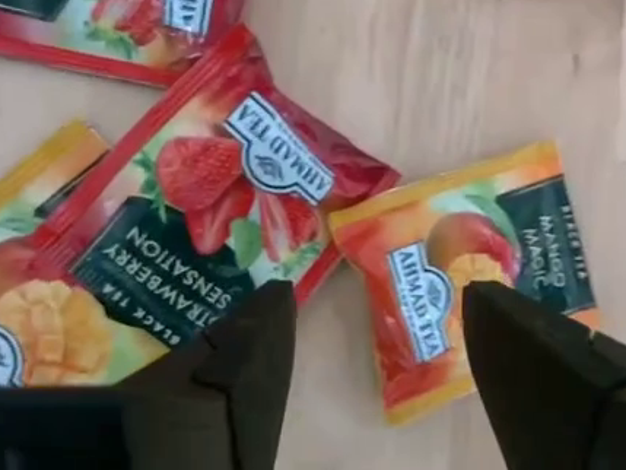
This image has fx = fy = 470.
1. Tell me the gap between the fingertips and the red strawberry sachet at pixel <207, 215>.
roughly 4.8 centimetres
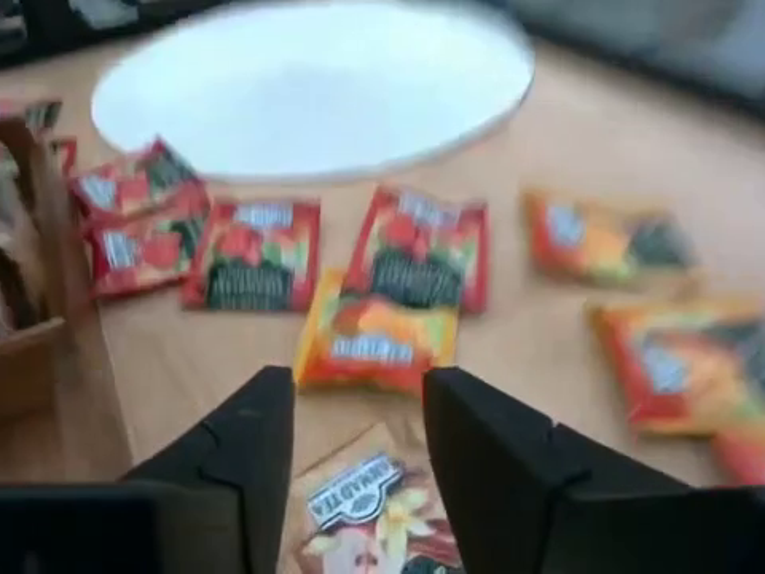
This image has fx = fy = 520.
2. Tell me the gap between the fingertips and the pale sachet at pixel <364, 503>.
roughly 8.2 centimetres
